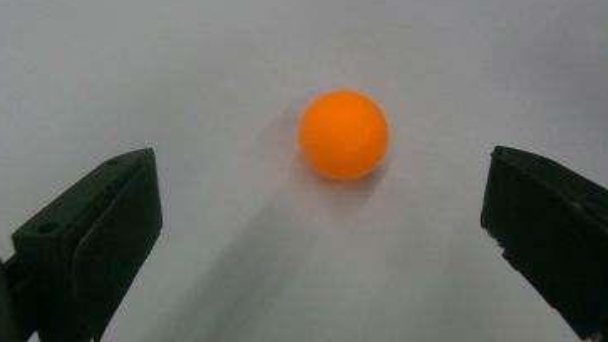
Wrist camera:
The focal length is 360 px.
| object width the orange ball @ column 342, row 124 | 3.8 centimeters |
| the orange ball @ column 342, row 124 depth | 14.8 centimeters |
